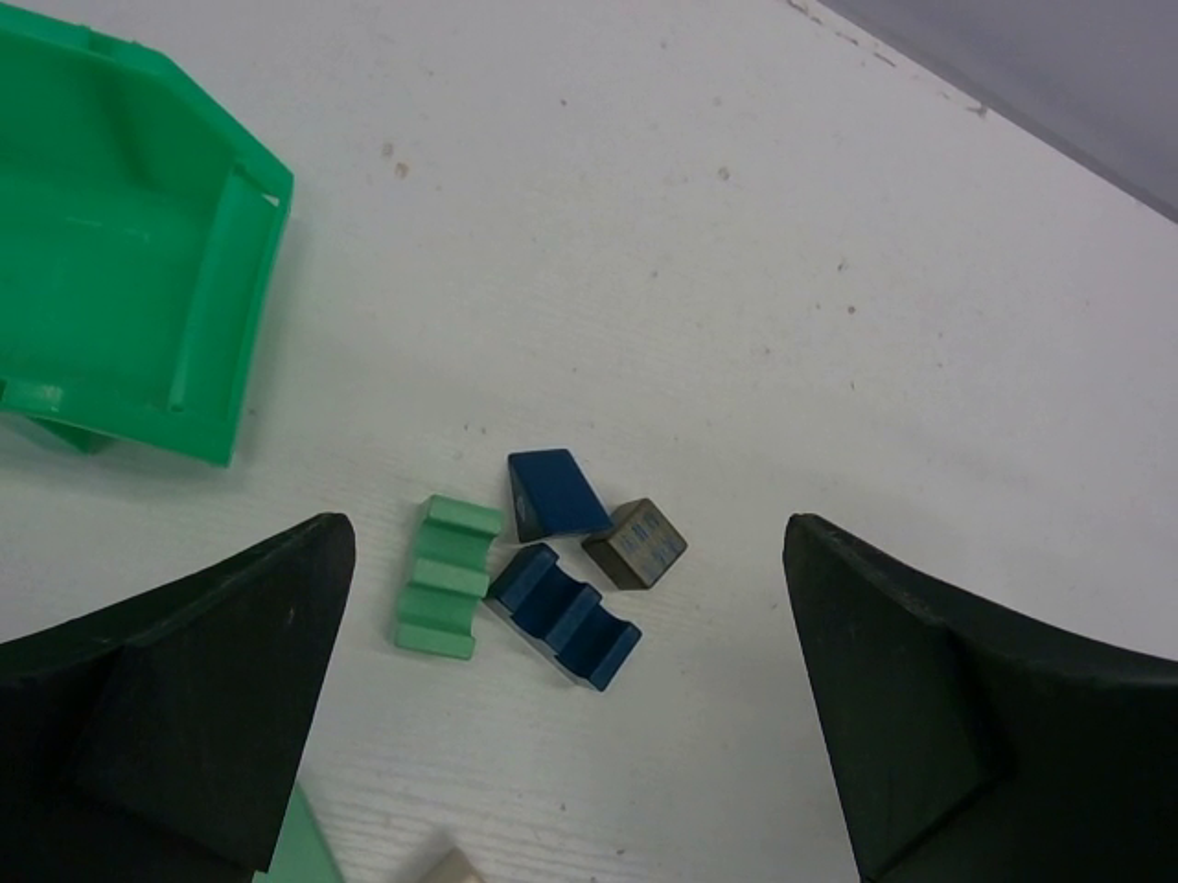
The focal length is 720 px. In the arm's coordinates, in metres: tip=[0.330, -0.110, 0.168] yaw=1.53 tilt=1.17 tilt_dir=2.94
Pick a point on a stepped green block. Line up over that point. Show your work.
Stepped green block: pixel (448, 584)
Spot straight below the gripper: (437, 612)
Offset right in the picture ≈ 0.002 m
Offset up in the picture ≈ 0.010 m
Picture right, in the arm's axes = (cos(yaw), sin(yaw)) = (cos(1.53), sin(1.53)) = (0.041, 0.999)
Picture up, in the arm's axes = (-sin(yaw), cos(yaw)) = (-0.999, 0.041)
Move = offset right * picture right + offset up * picture up = 0.002 * (0.041, 0.999) + 0.010 * (-0.999, 0.041) = (-0.010, 0.002) m
Target = tip + move = (0.330, -0.110) + (-0.010, 0.002) = (0.320, -0.108) m
Length of the move = sqrt((-0.010)^2 + 0.002^2) = 0.010 m
Lined up already (within 0.02 m)? 0.010 < 0.02, so yes
